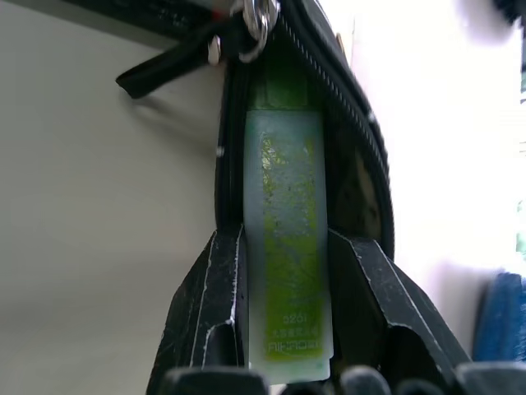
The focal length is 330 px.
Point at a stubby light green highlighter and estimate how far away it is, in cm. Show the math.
Position in the image: (283, 172)
Edge pixels: (244, 214), (326, 211)
Apparent size = √((326 - 244)² + (214 - 211)²) = 82 px
Real size ≈ 2.3 cm
Distance = focal length × real size / apparent size = 330 × 2.3 / 82 = 9.3 cm
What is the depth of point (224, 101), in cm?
9.3
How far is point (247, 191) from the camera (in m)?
0.090
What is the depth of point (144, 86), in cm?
13.1
